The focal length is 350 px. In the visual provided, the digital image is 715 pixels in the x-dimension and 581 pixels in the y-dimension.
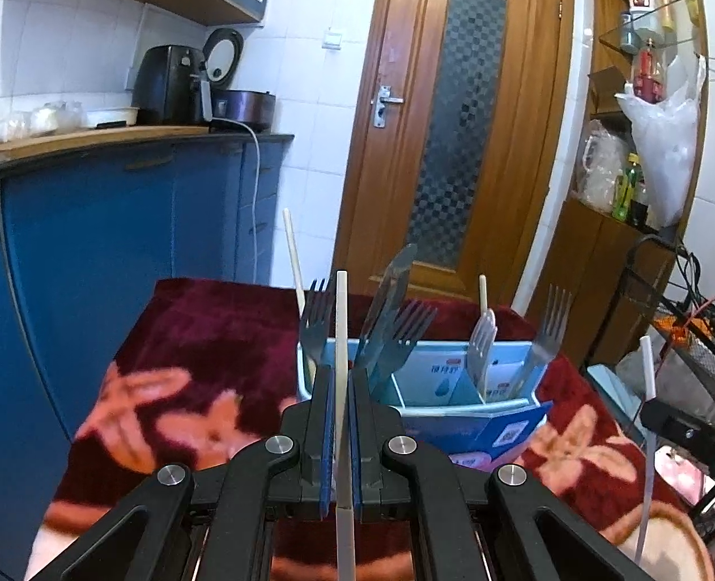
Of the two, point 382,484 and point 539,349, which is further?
point 539,349

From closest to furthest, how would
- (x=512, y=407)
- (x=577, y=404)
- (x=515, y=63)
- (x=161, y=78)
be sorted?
1. (x=512, y=407)
2. (x=577, y=404)
3. (x=161, y=78)
4. (x=515, y=63)

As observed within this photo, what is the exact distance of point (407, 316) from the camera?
0.757 ft

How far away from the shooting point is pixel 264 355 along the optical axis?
36.4 cm

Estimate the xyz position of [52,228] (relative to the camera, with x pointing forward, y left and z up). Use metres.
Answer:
(0.413, 0.508, 0.101)

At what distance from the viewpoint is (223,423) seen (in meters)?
0.267

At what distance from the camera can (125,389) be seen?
0.263m

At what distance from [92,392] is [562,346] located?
135.8 centimetres

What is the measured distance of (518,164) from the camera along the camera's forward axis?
51.18 inches

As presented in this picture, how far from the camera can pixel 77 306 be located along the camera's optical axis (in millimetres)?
513

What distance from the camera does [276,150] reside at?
4.441 feet

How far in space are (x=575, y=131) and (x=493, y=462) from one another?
147.8cm

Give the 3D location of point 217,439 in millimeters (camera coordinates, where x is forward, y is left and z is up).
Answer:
(256, 115, -124)

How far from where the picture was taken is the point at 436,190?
1.402 m

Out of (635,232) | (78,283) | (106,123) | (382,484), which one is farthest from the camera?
(635,232)

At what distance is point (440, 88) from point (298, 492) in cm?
148.4

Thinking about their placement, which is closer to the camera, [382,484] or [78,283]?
[382,484]

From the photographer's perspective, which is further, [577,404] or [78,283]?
[78,283]

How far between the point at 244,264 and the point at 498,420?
1.258 metres

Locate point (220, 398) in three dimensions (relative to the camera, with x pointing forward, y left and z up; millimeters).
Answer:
(291, 124, -99)

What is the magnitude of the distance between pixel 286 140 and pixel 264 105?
22.0 centimetres

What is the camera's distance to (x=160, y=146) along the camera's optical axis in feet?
2.112

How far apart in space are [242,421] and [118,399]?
119 mm
